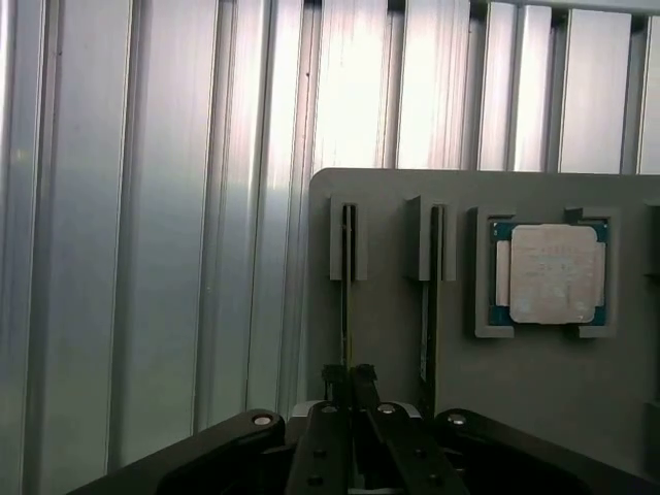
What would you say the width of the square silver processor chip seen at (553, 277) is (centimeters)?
3.9 centimeters
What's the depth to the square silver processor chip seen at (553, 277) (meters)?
0.174 meters
